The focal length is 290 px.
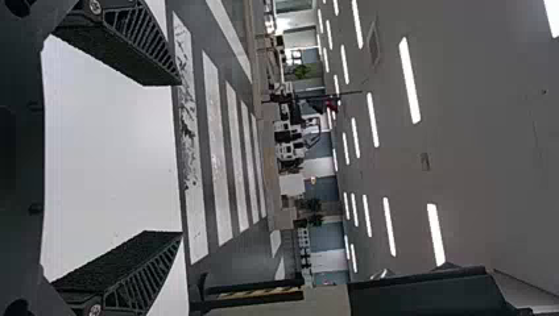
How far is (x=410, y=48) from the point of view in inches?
158.87

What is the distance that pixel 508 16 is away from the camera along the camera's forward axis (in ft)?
7.158

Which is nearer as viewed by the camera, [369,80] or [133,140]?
[133,140]

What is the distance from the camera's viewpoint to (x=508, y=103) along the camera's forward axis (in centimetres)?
228.1

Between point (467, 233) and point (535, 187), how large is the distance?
1186 millimetres

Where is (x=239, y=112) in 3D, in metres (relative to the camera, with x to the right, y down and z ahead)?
(-0.768, -0.760, 4.924)

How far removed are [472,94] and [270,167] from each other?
526.3 centimetres

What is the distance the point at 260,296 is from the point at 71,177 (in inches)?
80.73

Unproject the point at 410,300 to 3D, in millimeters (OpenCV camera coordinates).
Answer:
(624, 712, 1400)

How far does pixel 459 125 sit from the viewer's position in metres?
3.030

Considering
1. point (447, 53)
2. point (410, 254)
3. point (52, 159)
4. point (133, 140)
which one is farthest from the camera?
point (410, 254)

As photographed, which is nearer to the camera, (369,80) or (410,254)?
(410,254)

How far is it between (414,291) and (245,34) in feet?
21.286

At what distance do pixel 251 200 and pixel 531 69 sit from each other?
3.973m

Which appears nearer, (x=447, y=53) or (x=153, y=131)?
(x=153, y=131)

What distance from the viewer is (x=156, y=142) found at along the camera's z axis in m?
0.563

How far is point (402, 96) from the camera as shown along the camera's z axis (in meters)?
4.549

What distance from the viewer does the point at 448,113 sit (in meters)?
3.227

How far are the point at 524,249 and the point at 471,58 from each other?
1742 millimetres

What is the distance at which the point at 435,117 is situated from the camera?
3.551 m

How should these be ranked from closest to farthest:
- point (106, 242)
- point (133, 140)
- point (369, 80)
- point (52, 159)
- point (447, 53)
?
point (52, 159), point (106, 242), point (133, 140), point (447, 53), point (369, 80)

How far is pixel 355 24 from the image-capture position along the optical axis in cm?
696.3

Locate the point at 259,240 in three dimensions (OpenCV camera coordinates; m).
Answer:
(-0.453, 1.522, 5.201)
